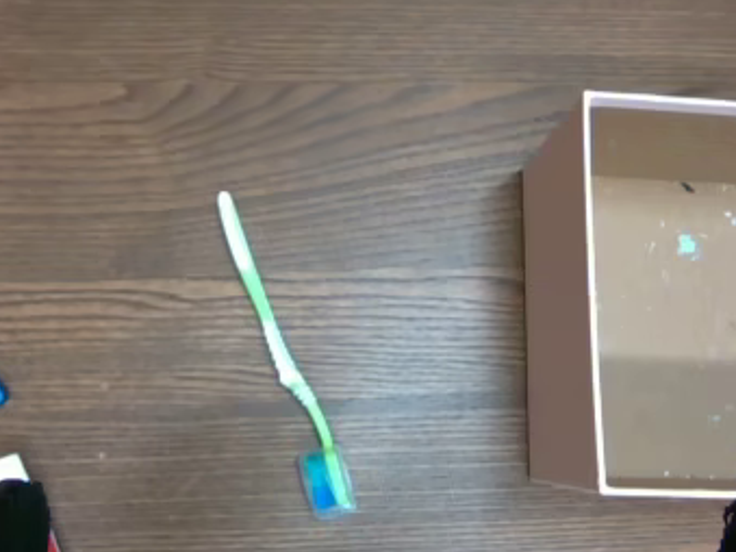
From the look of it, point 663,394 is 406 millimeters from the camera.
The distance from the camera to point 724,440 is 403 millimeters.
The scene depth at point 37,218 is 402 millimeters.
In the real scene, point 302,246 and point 663,394 are separated by 226 millimeters, point to point.
The camera is separated from point 68,272 by 396 millimeters.
